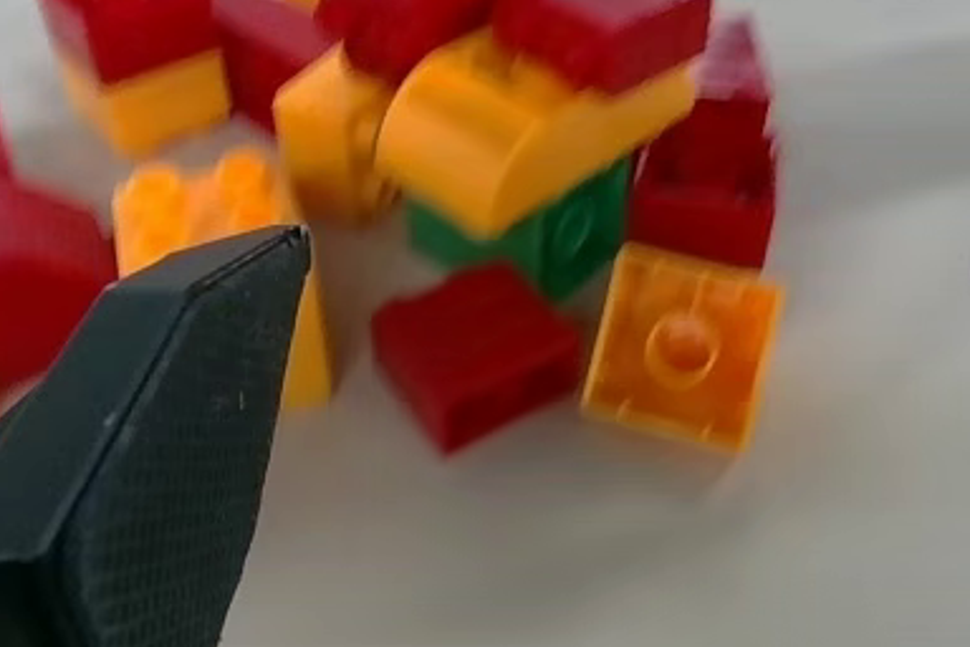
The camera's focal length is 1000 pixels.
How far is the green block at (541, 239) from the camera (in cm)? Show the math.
Actual size ≈ 4.3 cm
Edges: (432, 260), (623, 224)
Apparent size = √((623 - 432)² + (260 - 224)²) = 194 px
Depth = focal length × actual size / apparent size = 1000 × 4.3 / 194 = 22.2 cm
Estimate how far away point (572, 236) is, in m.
0.21
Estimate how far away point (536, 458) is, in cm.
18.9
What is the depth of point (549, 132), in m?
0.18
